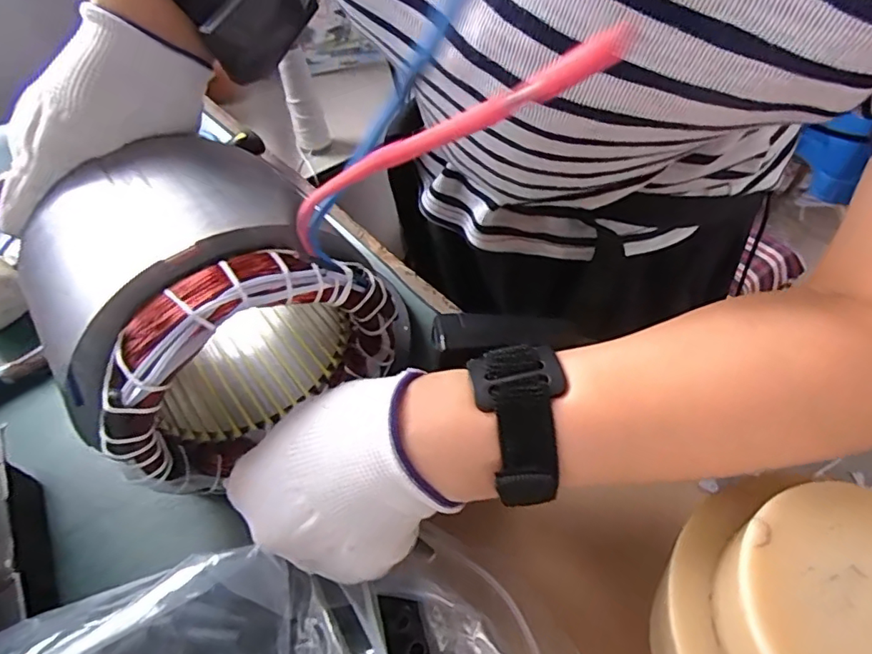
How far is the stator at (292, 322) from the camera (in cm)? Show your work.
Opposite edges: (85, 164), (273, 426)
Real size ≈ 17.1 cm
Size in pixels = √((273 - 85)² + (426 - 164)²) = 322 px
Focal length ≈ 530 px
Depth = focal length · real size / size in pixels = 530 · 17.1 / 322 = 28.1 cm
